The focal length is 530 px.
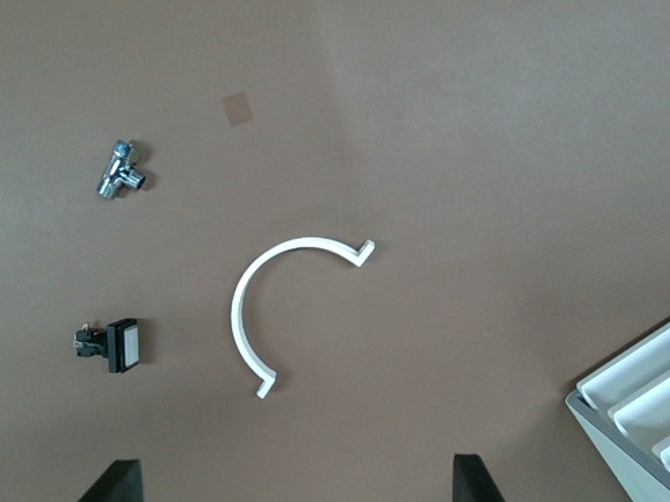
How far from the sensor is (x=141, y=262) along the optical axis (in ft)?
1.796

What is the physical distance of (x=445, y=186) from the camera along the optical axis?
0.545m

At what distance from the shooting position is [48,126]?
532mm

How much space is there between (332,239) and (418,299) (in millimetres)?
110

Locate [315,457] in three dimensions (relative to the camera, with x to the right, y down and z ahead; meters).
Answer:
(-0.022, 0.228, 0.572)

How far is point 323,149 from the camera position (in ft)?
1.769

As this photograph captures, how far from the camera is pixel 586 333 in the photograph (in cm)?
56.3

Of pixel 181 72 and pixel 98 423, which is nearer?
pixel 181 72

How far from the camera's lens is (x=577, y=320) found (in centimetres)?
56.1

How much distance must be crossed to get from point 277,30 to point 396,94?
0.134m

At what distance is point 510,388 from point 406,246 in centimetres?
19.5

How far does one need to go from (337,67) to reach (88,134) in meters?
0.260

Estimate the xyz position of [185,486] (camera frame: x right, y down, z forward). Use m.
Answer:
(-0.167, 0.262, 0.572)

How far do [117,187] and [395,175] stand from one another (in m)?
0.283

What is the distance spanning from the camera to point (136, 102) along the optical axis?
1.743ft

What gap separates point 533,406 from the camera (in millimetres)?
570

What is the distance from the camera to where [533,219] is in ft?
1.804

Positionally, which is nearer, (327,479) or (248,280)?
(248,280)

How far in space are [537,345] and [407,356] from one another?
14.2cm

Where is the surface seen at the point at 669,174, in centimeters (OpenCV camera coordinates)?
(34.9, -8.0, 54.7)
